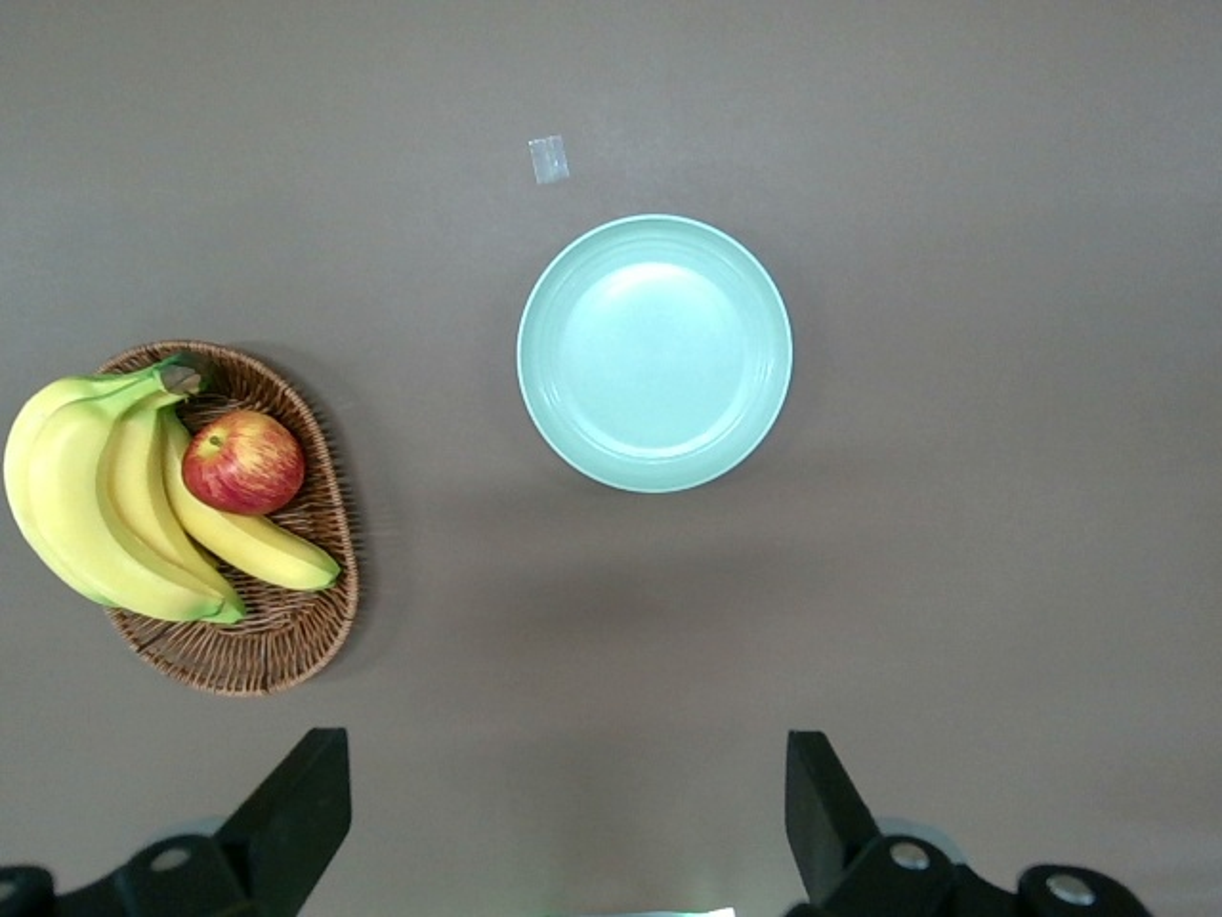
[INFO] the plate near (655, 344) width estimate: 19.6 centimetres.
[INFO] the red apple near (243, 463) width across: 7.7 centimetres.
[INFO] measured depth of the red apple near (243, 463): 50.5 centimetres.
